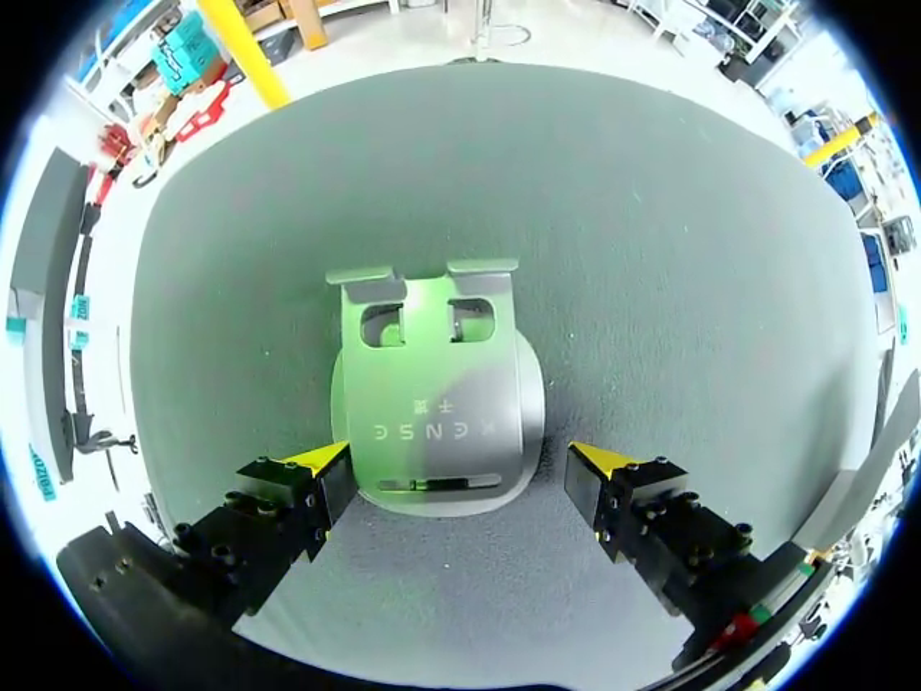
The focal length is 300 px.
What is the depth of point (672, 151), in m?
0.128
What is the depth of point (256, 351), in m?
0.113
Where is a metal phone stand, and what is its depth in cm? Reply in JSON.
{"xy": [435, 411], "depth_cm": 9.5}
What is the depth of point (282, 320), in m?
0.115
